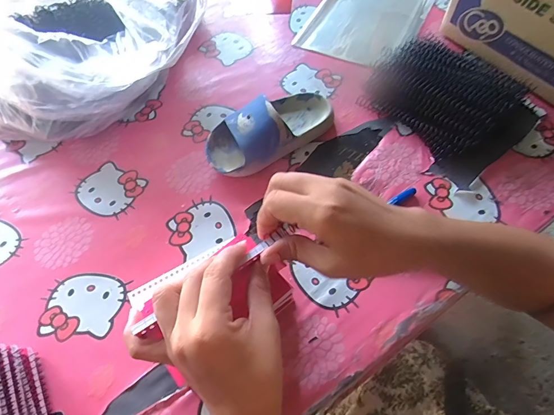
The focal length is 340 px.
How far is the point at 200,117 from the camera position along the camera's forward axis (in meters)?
0.488

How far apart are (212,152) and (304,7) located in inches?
13.84

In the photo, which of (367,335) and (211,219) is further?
(211,219)

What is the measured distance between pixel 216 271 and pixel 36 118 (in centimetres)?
34.8

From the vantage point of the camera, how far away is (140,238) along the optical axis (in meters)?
0.402

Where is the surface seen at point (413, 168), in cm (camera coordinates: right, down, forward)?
(17.0, -4.9, 42.5)

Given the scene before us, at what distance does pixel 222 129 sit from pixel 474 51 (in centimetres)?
40.3

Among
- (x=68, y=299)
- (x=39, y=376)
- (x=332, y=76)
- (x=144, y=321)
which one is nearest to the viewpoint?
(x=144, y=321)

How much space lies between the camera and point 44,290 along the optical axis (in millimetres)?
378

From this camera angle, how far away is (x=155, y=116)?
495 millimetres

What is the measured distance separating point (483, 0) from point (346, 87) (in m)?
0.221

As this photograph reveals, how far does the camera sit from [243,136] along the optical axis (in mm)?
408

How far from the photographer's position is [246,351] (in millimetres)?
215

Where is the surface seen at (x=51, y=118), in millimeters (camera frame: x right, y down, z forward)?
(-277, -110, 417)

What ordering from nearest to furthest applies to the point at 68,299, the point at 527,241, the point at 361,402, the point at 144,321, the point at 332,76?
the point at 144,321 < the point at 527,241 < the point at 68,299 < the point at 361,402 < the point at 332,76

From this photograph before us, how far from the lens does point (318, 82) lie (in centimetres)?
51.0

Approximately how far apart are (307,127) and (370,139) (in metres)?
0.085

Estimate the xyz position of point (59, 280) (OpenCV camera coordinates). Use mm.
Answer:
(-245, 82, 382)

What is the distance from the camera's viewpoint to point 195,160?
452 mm

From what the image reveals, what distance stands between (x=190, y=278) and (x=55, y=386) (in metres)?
0.216

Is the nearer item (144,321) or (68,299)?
(144,321)

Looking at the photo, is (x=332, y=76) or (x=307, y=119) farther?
(x=332, y=76)

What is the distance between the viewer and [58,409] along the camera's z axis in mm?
319
